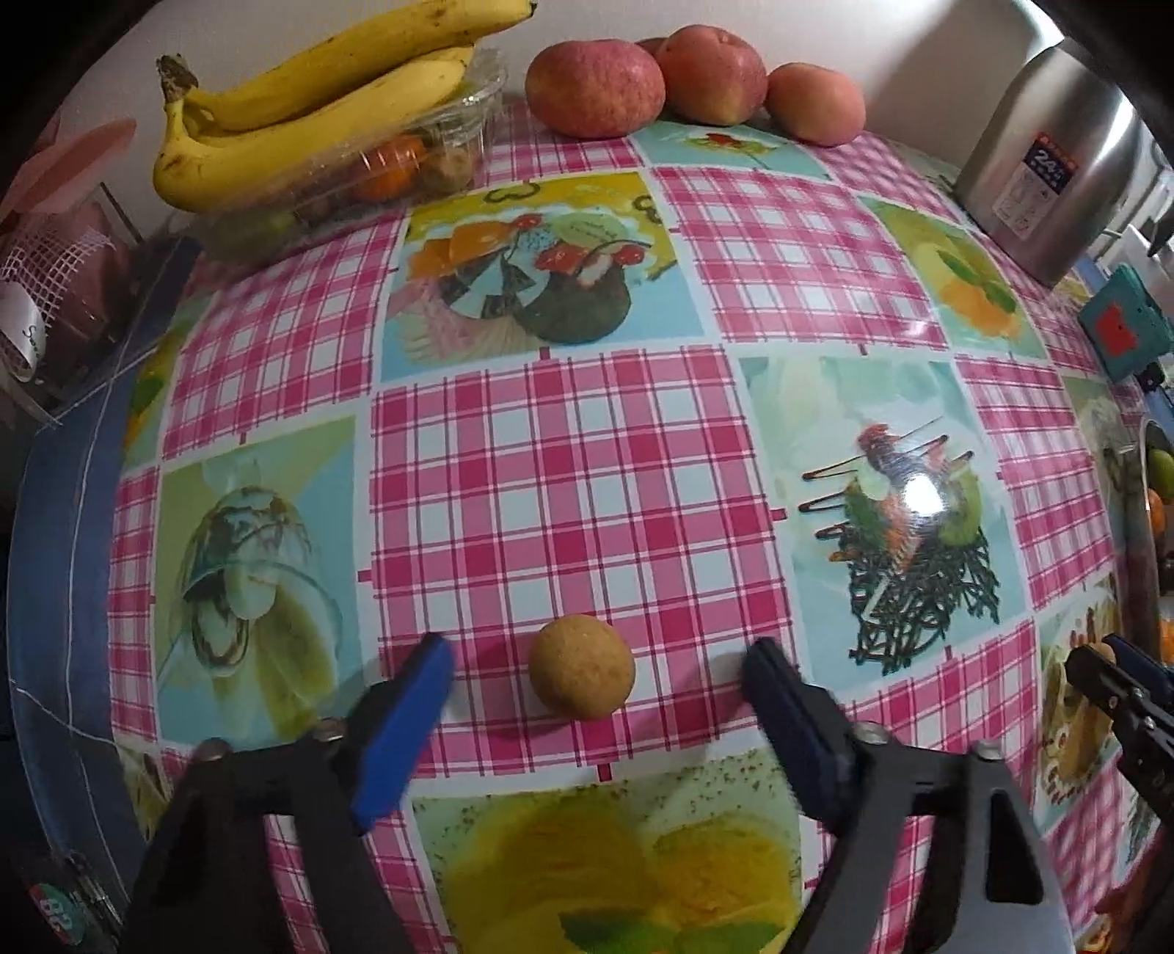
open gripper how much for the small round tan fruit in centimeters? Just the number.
2.6

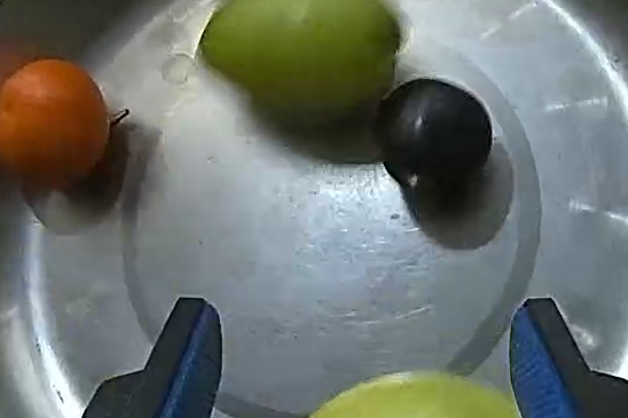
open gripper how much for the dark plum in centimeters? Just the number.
2.9

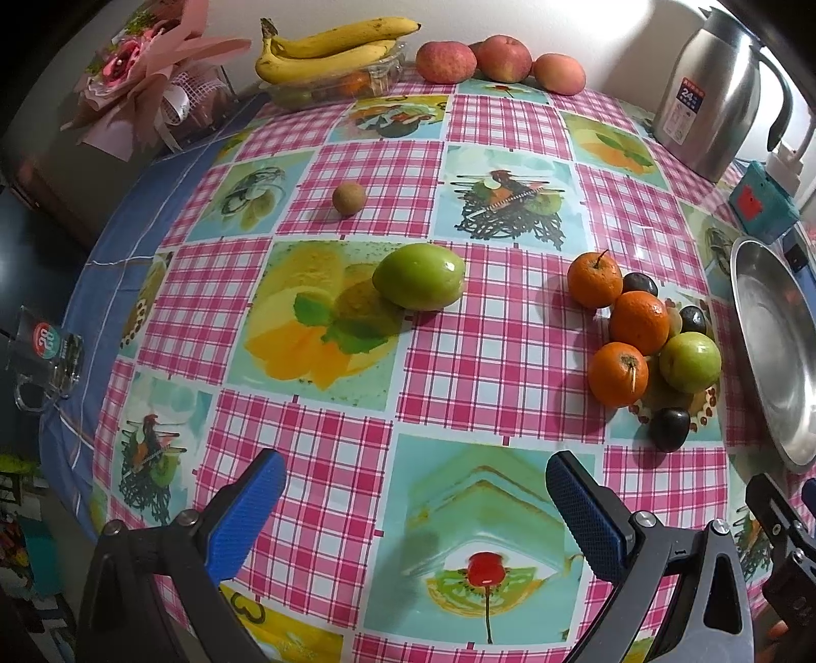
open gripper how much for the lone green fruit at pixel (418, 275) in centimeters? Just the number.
5.2

